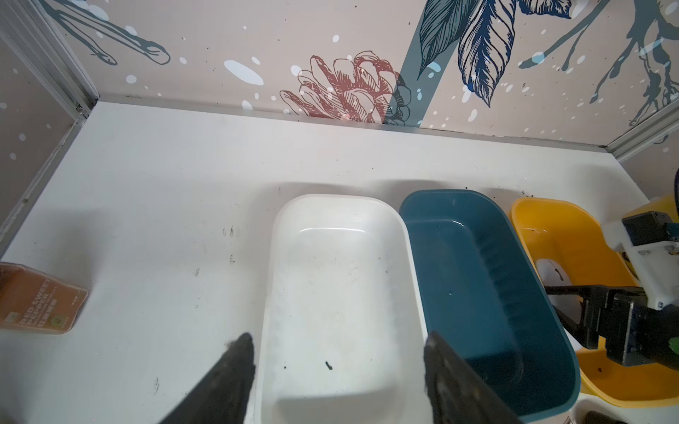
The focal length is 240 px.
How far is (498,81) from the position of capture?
47.8 centimetres

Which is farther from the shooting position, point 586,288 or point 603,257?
point 603,257

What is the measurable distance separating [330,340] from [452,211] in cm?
25.3

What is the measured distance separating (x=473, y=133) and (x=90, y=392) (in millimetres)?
736

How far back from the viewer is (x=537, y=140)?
0.60 metres

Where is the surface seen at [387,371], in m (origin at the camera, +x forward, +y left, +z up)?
(0.274, -0.057, -0.177)

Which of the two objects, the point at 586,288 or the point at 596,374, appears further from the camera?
the point at 596,374

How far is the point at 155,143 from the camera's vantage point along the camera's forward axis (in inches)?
14.57

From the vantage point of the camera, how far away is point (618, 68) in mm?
472

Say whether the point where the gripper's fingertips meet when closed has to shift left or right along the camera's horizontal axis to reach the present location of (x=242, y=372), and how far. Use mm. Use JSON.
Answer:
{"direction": "left", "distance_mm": 33}

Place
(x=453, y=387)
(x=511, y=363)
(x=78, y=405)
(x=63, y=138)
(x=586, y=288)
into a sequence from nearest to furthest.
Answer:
(x=453, y=387) → (x=78, y=405) → (x=586, y=288) → (x=511, y=363) → (x=63, y=138)

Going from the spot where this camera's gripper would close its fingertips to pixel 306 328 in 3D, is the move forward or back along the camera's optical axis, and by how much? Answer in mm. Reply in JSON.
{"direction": "forward", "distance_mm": 187}

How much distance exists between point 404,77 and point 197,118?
381 millimetres

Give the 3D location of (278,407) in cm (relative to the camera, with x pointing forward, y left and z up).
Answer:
(24.3, 6.0, -19.2)

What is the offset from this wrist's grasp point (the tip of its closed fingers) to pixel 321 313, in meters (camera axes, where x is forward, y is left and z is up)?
(0.197, 0.020, -0.072)

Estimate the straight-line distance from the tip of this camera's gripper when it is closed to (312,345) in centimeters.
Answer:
20.7

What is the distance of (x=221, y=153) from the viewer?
38.4cm

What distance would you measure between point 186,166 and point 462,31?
0.49 meters

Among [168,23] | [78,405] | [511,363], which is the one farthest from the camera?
[168,23]

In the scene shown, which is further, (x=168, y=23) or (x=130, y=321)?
(x=168, y=23)

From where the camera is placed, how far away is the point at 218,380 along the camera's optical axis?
0.07 meters

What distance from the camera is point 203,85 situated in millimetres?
428

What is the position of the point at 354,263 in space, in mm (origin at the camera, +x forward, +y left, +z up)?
(330, -23, -73)

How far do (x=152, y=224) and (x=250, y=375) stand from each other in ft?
1.01

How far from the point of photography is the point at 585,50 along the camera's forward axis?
0.44 metres

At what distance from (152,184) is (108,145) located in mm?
98

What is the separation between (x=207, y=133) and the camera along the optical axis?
39.9cm
